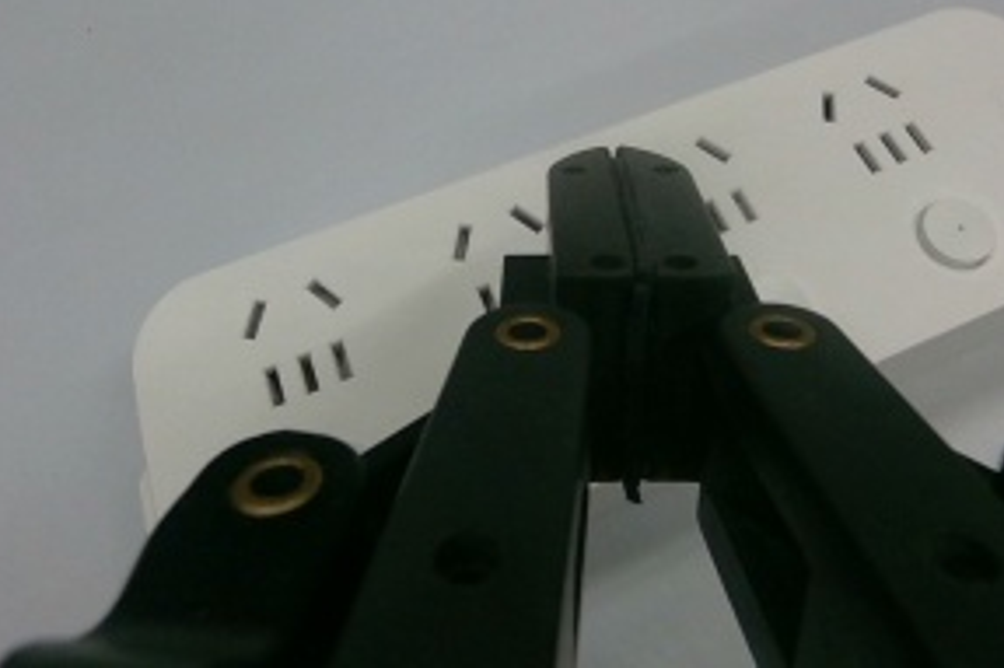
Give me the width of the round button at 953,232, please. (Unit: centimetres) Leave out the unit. 1.5
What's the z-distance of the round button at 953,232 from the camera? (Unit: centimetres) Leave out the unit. 15.0
